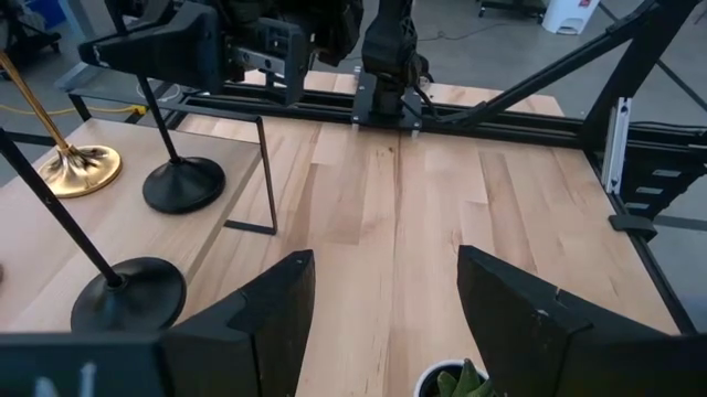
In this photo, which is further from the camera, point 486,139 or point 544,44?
point 544,44

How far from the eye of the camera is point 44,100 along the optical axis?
2.048 metres

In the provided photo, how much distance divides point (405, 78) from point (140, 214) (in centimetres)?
43.8

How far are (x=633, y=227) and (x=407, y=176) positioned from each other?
0.332 meters

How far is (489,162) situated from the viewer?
60.3 cm

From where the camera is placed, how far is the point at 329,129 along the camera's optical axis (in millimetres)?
638

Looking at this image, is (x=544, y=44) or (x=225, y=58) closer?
(x=225, y=58)

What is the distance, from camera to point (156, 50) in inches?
8.99

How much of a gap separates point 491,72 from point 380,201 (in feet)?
8.450

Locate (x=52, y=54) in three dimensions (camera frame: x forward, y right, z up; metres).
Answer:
(2.415, -2.073, 1.005)

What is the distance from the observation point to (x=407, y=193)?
53.9cm

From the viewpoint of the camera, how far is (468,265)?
0.318ft

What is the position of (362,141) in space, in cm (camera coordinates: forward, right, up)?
(61.9, 1.1, 10.4)

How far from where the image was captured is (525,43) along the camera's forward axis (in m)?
3.123

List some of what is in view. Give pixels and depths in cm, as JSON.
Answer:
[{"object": "raised wooden board", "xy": [239, 175], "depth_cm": 33.4}]

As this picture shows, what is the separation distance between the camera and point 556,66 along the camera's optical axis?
0.548 m

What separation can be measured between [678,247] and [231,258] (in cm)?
188.0

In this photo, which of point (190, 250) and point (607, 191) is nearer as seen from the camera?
point (190, 250)
